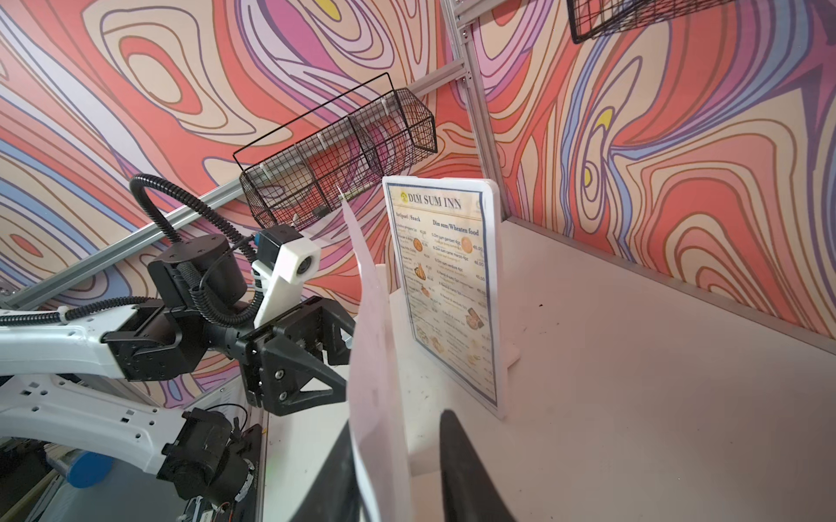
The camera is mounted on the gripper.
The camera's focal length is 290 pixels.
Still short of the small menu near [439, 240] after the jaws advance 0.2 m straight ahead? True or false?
True.
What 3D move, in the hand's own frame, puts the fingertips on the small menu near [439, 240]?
Right by 1.8 in, then down by 2.6 in, then forward by 12.0 in.
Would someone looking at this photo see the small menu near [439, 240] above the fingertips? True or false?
True.
